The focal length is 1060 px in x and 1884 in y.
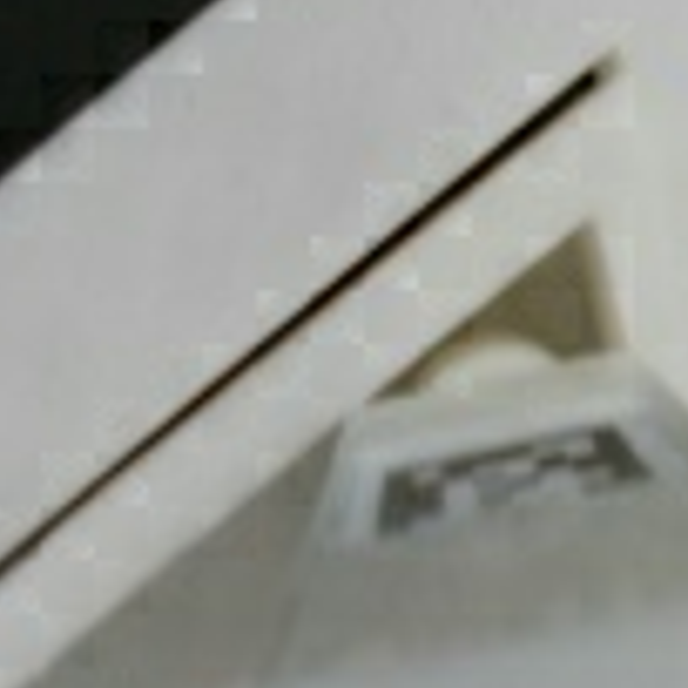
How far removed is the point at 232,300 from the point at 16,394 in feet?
0.077

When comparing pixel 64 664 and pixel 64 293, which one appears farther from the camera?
pixel 64 664

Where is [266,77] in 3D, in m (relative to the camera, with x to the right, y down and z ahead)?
(-0.008, -0.016, 0.113)

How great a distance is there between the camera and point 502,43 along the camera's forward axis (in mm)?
110

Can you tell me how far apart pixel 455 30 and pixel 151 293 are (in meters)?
0.036

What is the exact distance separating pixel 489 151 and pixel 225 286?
0.095 ft

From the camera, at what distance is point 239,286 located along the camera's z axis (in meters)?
0.115

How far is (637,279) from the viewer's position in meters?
0.109

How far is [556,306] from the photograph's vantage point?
0.376 feet

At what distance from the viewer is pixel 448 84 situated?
111 millimetres

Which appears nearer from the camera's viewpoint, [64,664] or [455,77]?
[455,77]

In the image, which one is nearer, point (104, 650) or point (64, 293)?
point (64, 293)

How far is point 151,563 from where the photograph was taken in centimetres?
11.9

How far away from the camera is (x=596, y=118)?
10.9 centimetres

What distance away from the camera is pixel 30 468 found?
0.119 meters

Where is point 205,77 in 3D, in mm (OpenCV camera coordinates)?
(-14, -16, 114)

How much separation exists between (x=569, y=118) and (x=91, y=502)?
0.056 metres

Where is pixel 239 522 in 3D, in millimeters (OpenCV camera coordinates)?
(-14, 13, 143)

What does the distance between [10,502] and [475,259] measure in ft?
0.169

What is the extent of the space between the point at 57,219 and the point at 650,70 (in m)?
0.063

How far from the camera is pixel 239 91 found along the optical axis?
0.372ft
